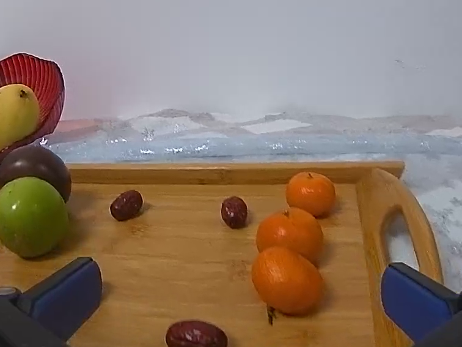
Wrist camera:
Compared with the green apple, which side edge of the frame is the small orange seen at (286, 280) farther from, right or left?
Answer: left
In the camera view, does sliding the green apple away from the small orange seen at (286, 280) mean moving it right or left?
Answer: left
